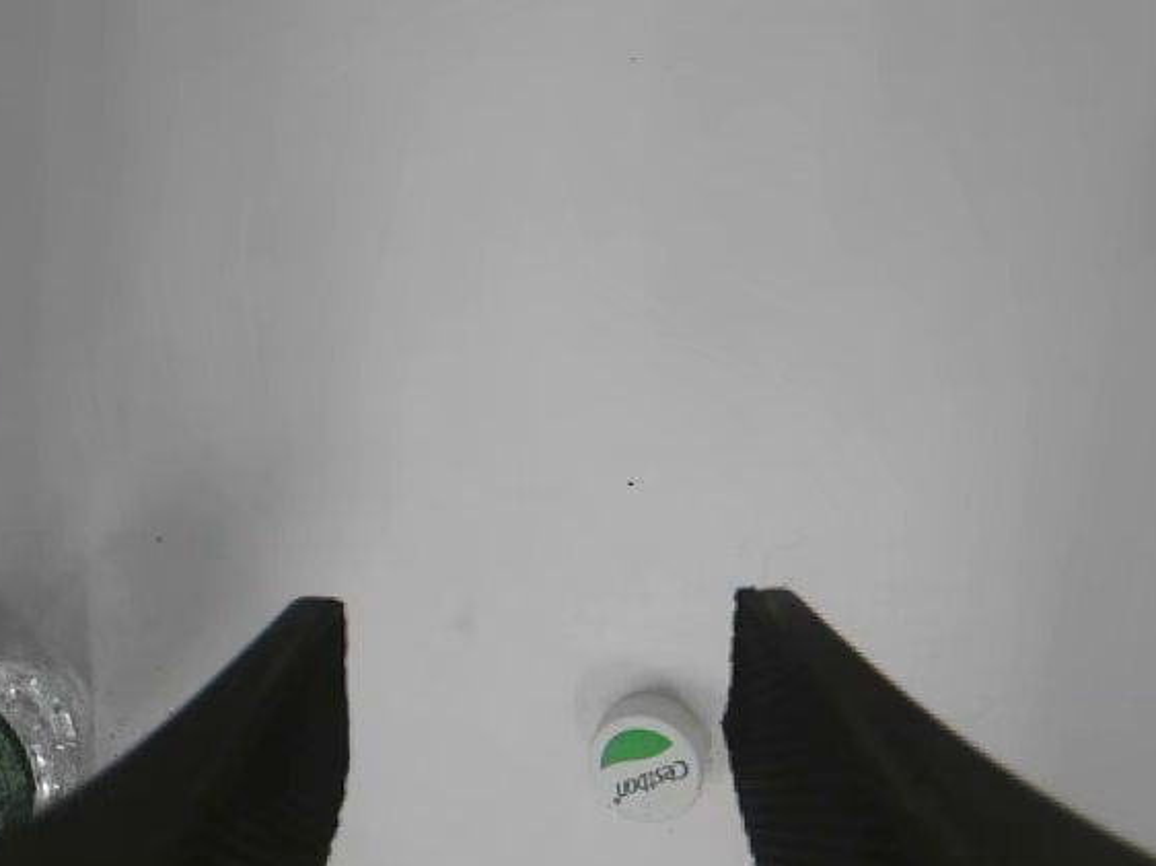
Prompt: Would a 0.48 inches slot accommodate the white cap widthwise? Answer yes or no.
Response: no

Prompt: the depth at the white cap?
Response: 10.2 inches from the camera.

